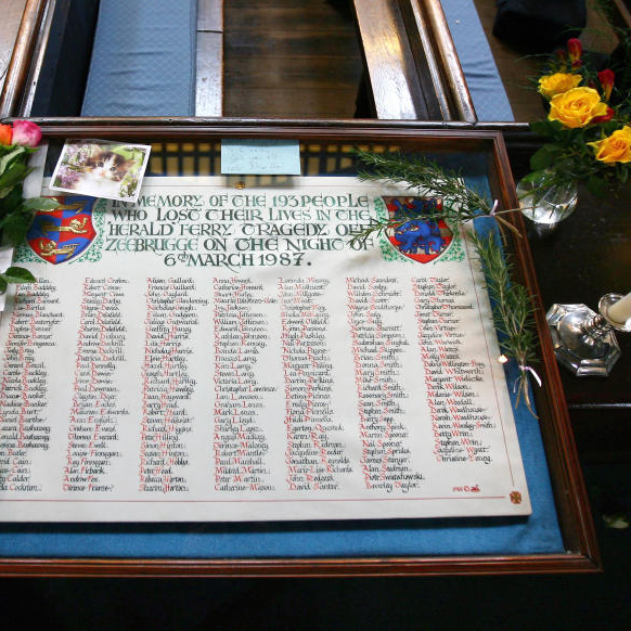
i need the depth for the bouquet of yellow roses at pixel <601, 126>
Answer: That's 736 mm.
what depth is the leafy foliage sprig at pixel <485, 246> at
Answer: It's about 765 mm away.
